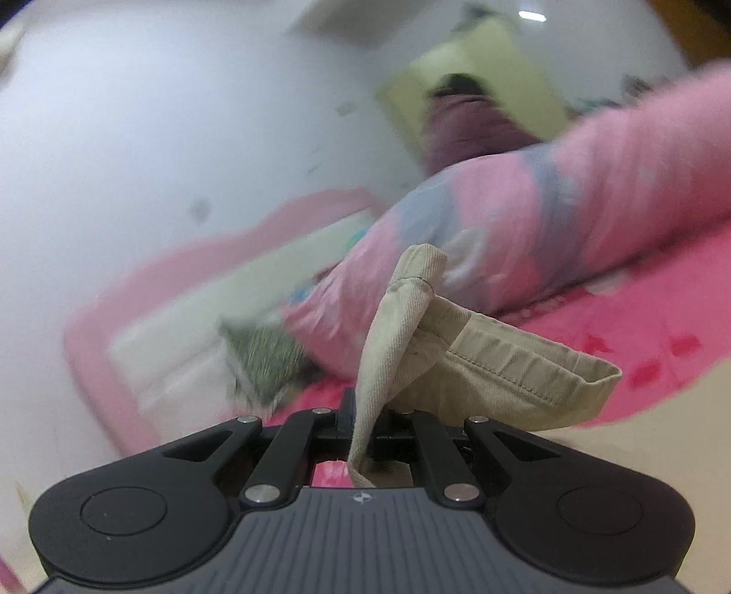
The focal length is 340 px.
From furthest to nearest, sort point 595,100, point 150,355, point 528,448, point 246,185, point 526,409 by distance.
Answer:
1. point 595,100
2. point 246,185
3. point 150,355
4. point 526,409
5. point 528,448

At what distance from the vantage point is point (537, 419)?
12.6 cm

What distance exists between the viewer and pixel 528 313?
585 millimetres

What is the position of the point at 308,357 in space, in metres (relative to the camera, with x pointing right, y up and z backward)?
(-0.136, -0.103, -0.833)

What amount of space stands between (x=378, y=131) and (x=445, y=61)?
25.13 inches

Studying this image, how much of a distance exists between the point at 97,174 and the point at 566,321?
1.400 metres

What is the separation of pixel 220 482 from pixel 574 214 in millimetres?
577

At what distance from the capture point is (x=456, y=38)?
1491mm

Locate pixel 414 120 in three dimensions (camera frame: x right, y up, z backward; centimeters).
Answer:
(33.2, 126.8, -195.1)

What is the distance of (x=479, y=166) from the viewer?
1.847 ft

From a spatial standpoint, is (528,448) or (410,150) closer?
(528,448)

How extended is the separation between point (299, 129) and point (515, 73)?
127.3 centimetres

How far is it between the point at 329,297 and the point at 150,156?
963 mm

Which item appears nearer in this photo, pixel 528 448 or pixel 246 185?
pixel 528 448

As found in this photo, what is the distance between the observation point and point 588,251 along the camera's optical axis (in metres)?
0.478

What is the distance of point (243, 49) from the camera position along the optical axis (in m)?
1.377

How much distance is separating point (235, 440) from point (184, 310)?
97.9 centimetres

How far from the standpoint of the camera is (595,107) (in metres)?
1.472

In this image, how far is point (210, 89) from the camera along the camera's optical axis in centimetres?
121.5

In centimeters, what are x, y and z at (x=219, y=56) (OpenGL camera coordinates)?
(-74.2, 134.0, -127.4)

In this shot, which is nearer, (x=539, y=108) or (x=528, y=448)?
(x=528, y=448)

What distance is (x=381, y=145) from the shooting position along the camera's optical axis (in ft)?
6.141

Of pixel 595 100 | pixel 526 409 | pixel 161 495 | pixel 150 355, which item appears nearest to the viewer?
pixel 161 495
